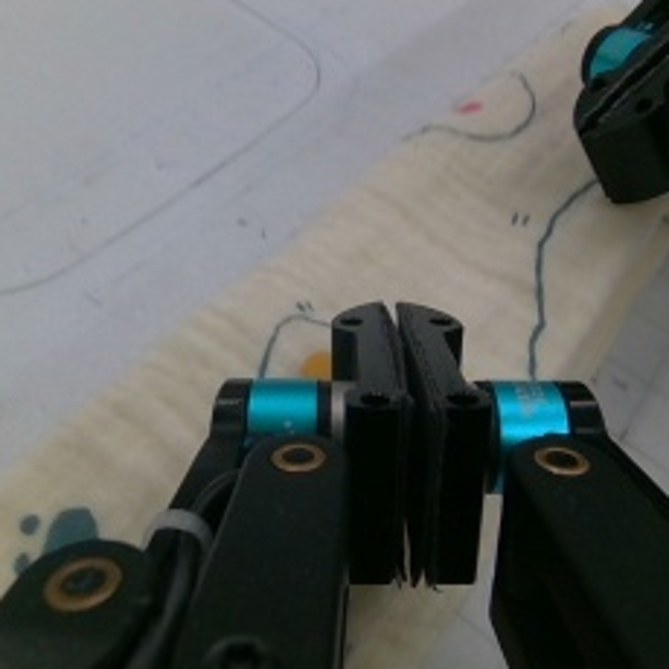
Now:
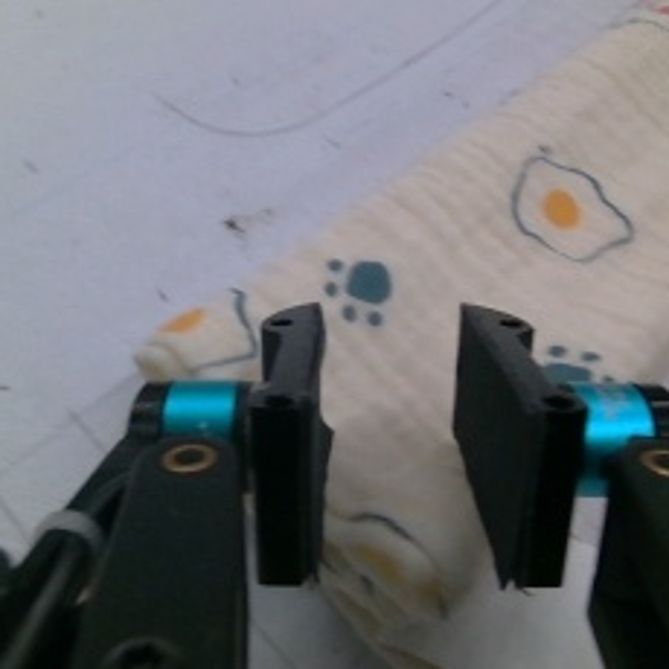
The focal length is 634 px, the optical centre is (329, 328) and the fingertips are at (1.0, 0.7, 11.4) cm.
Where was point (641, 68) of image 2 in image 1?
[431, 188]
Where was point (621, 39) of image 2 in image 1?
[409, 155]
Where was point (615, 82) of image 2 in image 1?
[400, 213]
